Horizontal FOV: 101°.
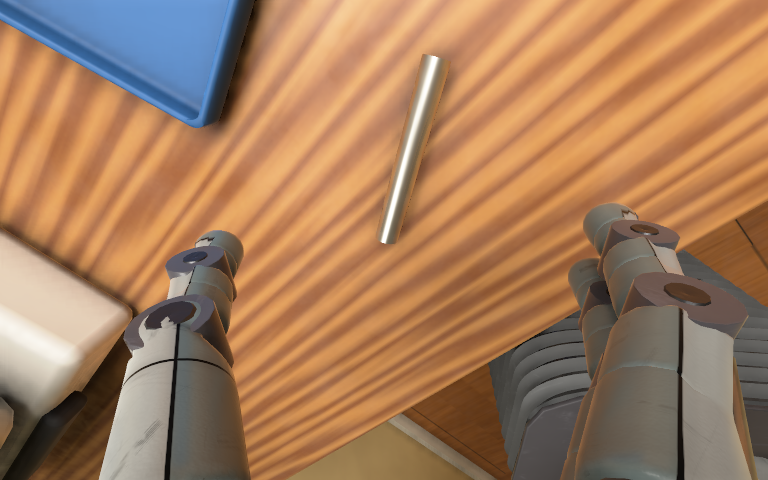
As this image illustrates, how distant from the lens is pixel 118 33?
0.736ft

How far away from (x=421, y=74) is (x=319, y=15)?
0.263 feet

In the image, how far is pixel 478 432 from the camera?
161.3 cm

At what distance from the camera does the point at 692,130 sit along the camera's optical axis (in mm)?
225

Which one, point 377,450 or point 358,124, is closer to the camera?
point 358,124

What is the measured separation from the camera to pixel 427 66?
20.6 centimetres

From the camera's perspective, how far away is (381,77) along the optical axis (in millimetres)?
228

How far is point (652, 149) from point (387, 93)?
0.199 meters

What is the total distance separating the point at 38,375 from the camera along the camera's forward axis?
29.7 centimetres

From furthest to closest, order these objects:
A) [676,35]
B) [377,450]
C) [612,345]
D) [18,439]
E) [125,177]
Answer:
[377,450] → [18,439] → [125,177] → [676,35] → [612,345]

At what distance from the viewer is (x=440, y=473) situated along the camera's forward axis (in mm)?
1564

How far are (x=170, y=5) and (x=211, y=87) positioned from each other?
0.059 m

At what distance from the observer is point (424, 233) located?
28.2 cm

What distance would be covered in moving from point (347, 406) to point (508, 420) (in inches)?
13.88

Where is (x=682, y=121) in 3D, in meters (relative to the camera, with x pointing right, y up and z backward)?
(0.210, 0.083, -0.223)

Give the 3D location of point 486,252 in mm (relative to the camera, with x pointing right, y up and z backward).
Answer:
(92, -11, -285)

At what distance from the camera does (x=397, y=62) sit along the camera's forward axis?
8.76 inches

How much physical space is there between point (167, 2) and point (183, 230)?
0.595 ft

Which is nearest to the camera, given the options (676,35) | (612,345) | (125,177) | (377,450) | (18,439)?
(612,345)

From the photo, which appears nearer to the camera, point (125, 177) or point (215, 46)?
point (215, 46)

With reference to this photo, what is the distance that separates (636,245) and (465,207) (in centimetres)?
18.5

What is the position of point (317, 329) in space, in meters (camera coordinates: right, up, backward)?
(-0.073, -0.098, -0.347)

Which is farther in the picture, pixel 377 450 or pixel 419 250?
pixel 377 450
